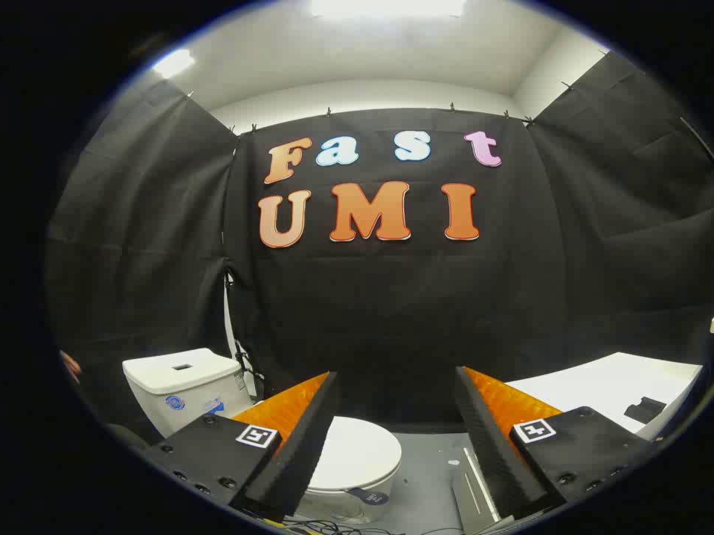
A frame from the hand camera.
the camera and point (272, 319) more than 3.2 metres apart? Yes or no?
No.
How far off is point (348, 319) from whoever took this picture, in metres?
Roughly 1.212 metres.
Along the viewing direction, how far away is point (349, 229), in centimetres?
Roughly 122.2 centimetres.
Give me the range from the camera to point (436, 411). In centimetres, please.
Roughly 108.2 centimetres.
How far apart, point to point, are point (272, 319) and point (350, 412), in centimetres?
Roughly 78.9 centimetres.
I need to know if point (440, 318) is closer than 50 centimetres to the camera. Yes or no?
No.
